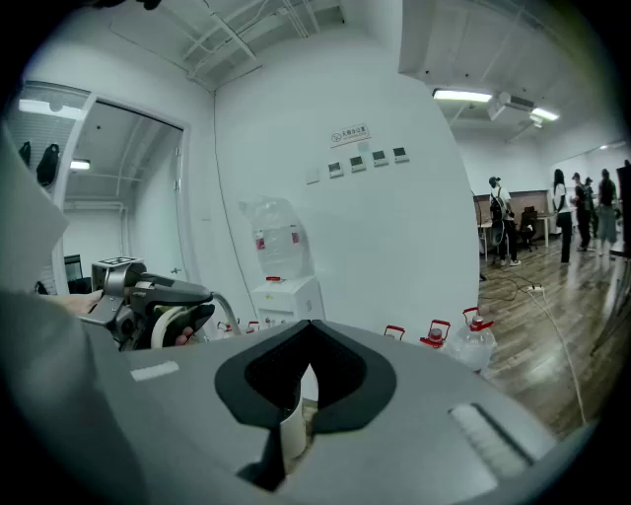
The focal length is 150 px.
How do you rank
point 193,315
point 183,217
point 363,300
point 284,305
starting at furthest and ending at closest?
1. point 183,217
2. point 363,300
3. point 284,305
4. point 193,315

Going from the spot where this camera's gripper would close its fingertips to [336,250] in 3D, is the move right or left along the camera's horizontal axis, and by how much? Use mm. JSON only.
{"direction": "right", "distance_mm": 127}

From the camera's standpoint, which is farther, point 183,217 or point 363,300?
point 183,217

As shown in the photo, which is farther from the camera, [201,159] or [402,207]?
[201,159]

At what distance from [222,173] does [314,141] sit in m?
0.84

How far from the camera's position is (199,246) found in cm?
106.5

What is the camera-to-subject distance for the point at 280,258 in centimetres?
72.8

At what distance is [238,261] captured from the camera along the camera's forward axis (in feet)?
3.60

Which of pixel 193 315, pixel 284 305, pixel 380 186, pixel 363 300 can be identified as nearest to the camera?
pixel 193 315

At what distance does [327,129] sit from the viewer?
2.599 feet

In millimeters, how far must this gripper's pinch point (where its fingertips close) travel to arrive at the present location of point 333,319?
913

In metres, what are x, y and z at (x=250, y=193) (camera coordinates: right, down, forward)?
(-0.482, -0.415, 1.012)

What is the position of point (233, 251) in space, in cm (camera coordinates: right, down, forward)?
(-65.4, 0.8, 108.6)

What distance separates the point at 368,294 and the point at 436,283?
40.3 centimetres

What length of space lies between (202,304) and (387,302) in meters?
0.89

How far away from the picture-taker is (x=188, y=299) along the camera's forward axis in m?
0.15

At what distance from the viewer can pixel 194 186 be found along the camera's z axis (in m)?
1.03

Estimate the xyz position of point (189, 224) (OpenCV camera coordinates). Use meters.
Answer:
(-1.042, -0.211, 1.004)

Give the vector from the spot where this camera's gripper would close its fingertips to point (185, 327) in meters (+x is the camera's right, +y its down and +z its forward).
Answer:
(-0.156, 0.044, 0.031)

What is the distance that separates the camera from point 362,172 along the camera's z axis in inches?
30.25

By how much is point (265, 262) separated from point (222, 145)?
123.7 cm

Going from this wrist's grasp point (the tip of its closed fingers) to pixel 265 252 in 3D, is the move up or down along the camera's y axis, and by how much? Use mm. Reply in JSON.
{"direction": "up", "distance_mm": 43}

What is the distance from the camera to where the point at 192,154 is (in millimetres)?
988

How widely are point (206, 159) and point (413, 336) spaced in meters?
2.21

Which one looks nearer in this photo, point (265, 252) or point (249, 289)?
point (265, 252)

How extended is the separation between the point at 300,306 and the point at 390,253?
1.816ft

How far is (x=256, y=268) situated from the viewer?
105.5 cm
